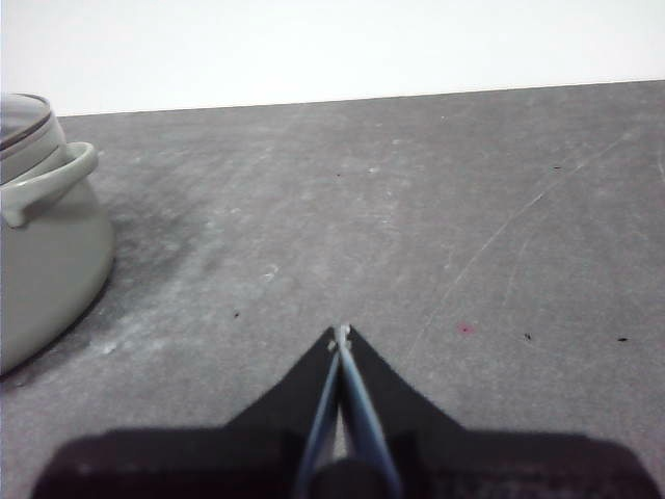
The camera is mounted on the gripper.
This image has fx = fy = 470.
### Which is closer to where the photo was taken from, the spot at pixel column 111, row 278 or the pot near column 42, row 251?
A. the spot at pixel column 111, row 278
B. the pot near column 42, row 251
B.

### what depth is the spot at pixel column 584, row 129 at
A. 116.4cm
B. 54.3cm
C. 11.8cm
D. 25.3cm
B.

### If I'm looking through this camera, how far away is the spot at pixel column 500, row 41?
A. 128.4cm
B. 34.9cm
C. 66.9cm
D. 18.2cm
C.

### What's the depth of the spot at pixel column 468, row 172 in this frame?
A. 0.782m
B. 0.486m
B.

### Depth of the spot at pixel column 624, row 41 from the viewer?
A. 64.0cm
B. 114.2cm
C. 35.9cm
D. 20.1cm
A.

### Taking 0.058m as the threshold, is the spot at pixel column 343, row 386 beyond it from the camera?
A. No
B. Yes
B.

